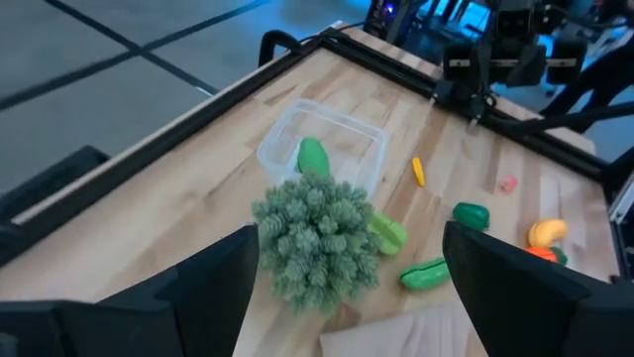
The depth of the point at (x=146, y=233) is 39.4 centimeters.
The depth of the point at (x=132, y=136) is 158.0 centimeters.
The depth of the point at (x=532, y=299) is 6.6 centimeters.
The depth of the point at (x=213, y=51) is 223.2 centimeters.
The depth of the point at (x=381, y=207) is 51.3 centimeters.
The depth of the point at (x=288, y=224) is 31.1 centimeters.
